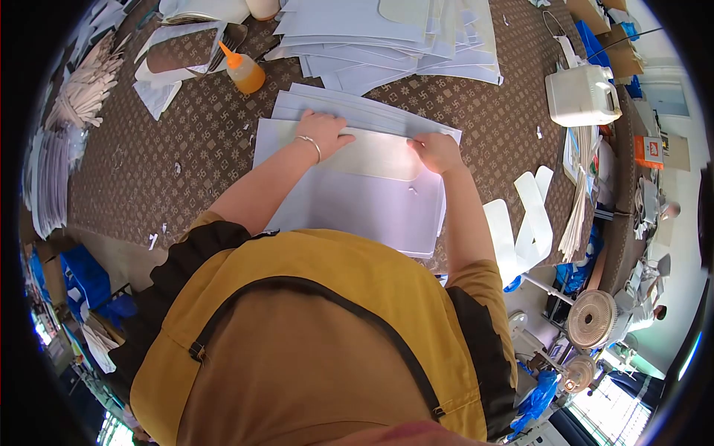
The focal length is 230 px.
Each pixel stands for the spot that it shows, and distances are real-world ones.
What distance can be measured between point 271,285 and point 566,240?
3.363 feet

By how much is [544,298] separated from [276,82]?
2599 millimetres

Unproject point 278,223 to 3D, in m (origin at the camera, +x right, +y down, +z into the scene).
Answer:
(-0.206, 0.012, 0.504)

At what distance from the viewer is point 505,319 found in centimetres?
25.0

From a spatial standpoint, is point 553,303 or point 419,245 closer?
point 419,245

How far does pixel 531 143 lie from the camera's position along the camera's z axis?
56.1cm

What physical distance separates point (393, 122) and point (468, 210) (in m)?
0.254

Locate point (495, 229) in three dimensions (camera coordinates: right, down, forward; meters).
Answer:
(0.370, 0.031, 0.589)

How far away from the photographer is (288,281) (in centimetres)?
19.1

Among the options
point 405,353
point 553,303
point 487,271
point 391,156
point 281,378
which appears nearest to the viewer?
point 281,378

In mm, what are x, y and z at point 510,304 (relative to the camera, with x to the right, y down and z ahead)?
(1257, 762, 1630)

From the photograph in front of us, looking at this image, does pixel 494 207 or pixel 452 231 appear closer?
pixel 452 231

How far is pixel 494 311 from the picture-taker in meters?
0.254

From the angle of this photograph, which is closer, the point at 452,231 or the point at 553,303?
the point at 452,231

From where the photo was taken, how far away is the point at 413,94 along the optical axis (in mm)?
478

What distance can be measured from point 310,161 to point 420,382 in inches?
14.17

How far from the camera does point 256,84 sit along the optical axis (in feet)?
1.335

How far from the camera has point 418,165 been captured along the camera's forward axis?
49.1 centimetres

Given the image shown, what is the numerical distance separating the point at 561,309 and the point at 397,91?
2.495m

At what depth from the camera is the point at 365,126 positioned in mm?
468

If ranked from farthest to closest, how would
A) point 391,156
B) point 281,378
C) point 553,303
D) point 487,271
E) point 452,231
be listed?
point 553,303
point 391,156
point 452,231
point 487,271
point 281,378

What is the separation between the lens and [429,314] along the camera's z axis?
0.223m

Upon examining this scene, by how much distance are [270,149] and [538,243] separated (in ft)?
2.804
